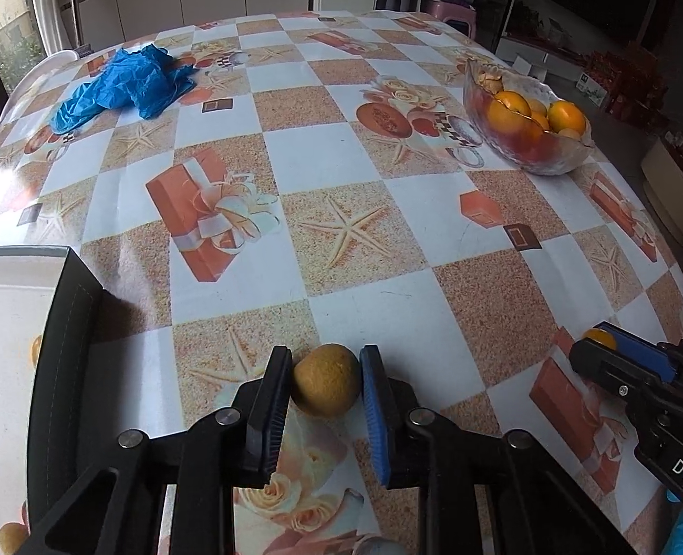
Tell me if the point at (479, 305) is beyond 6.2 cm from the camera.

Yep

